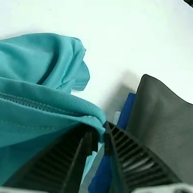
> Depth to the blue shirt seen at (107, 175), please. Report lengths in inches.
7.1in
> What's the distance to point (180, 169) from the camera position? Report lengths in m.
0.185m
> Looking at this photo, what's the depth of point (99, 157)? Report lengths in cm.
21.6cm
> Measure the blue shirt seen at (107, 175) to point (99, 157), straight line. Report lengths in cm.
3.7cm
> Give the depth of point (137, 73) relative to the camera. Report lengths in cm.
26.4cm
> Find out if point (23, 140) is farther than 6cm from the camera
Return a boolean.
true
